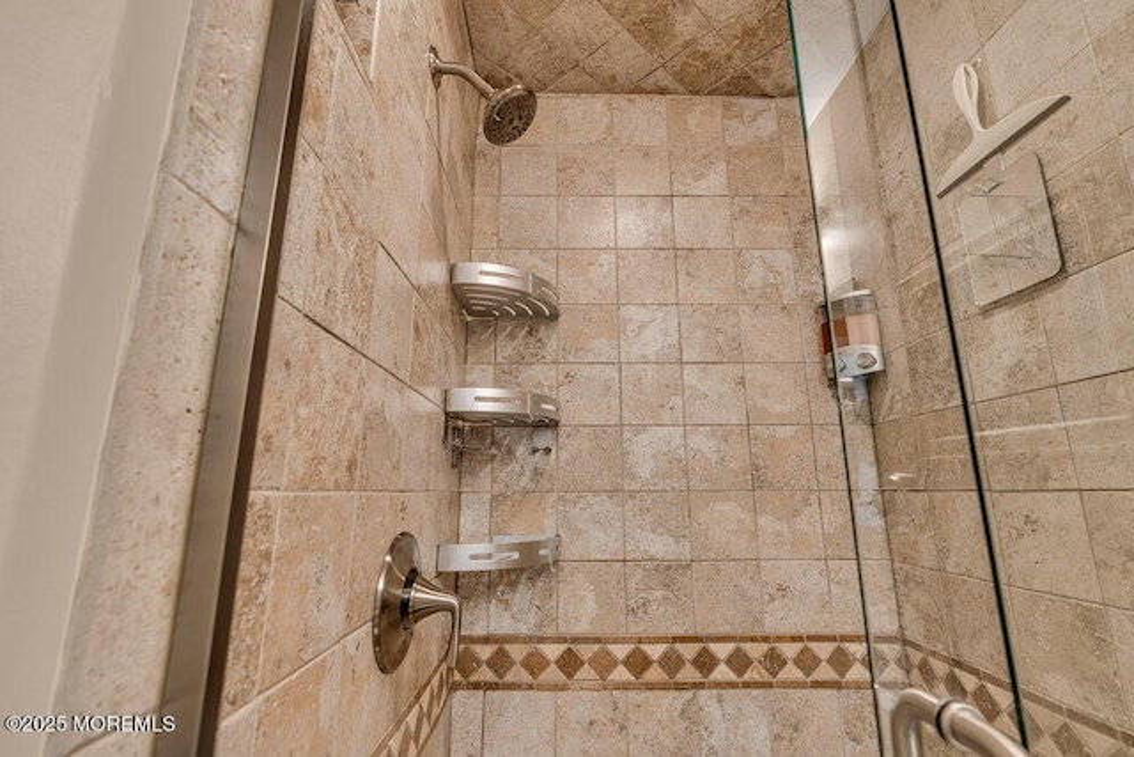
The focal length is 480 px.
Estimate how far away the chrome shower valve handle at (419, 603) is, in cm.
70.2
